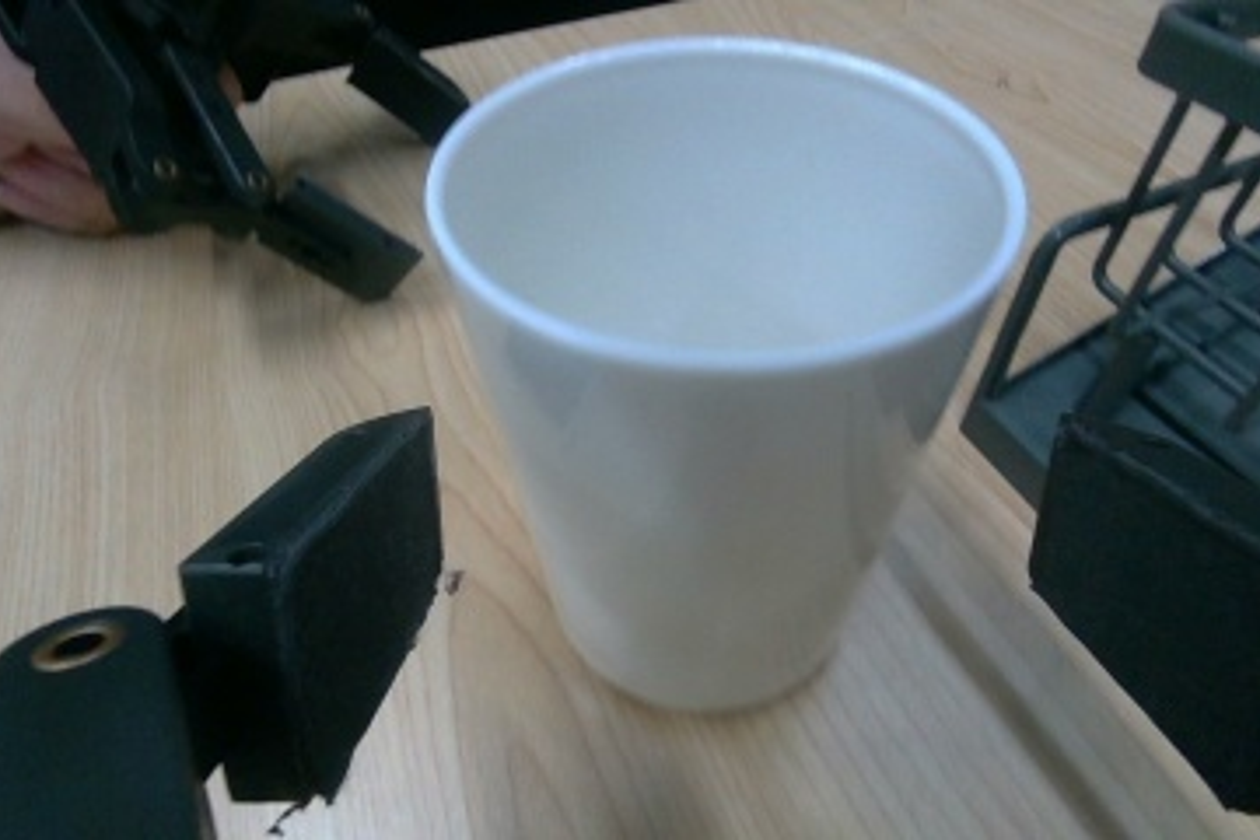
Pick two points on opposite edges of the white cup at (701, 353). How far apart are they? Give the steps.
True span ≈ 6.2 cm
Endpoints: (432, 230), (913, 450)
Span in pixels = √((913 − 432)² + (450 − 230)²) = 529 px
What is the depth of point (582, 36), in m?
0.361
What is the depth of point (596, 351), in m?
0.073
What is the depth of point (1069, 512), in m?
0.087
